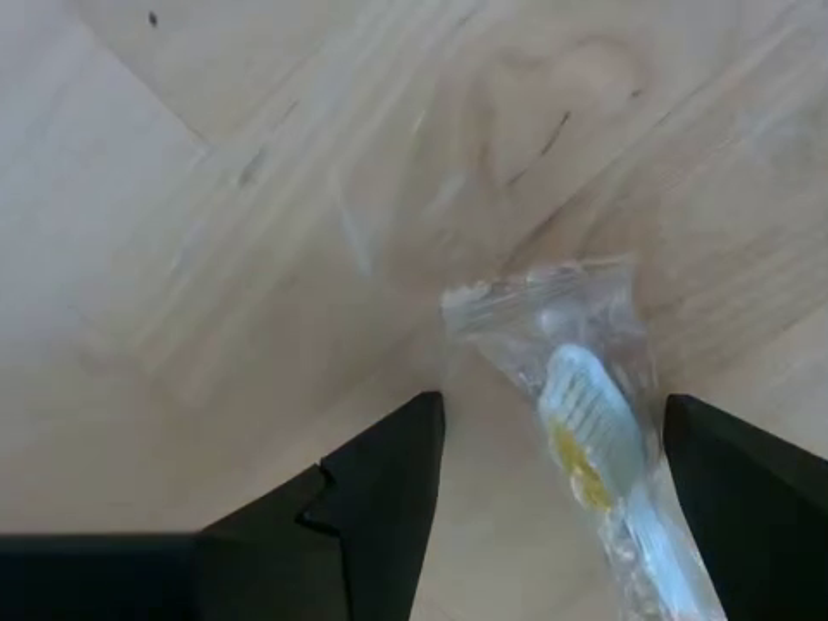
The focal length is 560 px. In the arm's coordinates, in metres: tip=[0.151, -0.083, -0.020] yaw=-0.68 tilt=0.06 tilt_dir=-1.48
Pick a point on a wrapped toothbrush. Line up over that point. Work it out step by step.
Wrapped toothbrush: pixel (583, 432)
Where the gripper would land: (549, 413)
Gap right in the picture ~ 0.006 m
Gap up in the picture ~ 0.001 m
Picture right, in the arm's axes = (cos(yaw), sin(yaw)) = (cos(-0.68), sin(-0.68)) = (0.778, -0.629)
Picture up, in the arm's axes = (-sin(yaw), cos(yaw)) = (0.629, 0.778)
Move = gap right * picture right + gap up * picture up = 0.006 * (0.778, -0.629) + 0.001 * (0.629, 0.778) = (0.005, -0.003) m
Target = tip + move = (0.151, -0.083) + (0.005, -0.003) = (0.156, -0.086) m
Distance to move = sqrt(0.005**2 + (-0.003)**2) = 0.006 m
Lined up before the move (within 0.02 m)? 0.006 < 0.02, so yes
